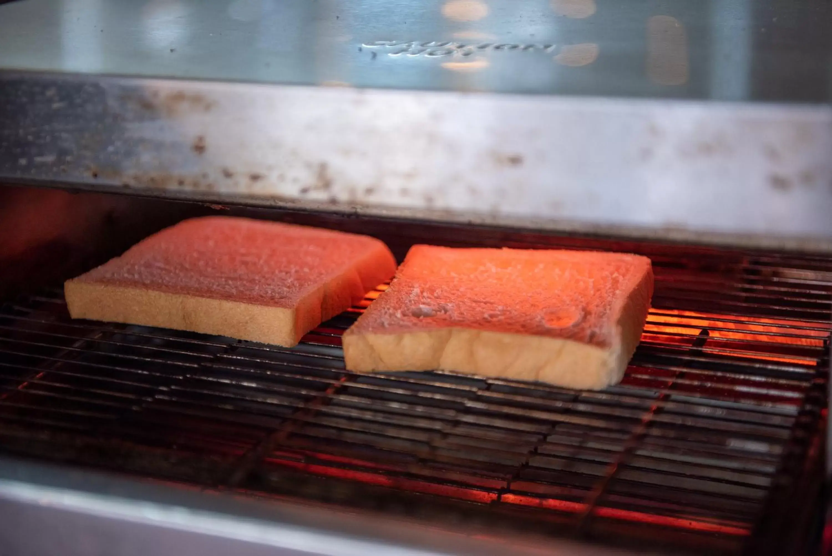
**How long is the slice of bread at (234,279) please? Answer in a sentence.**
The real-world length of the slice of bread at (234,279) comes to approximately 5.5 inches.

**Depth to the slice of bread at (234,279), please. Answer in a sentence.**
The range from the camera to the slice of bread at (234,279) is 22.5 inches.

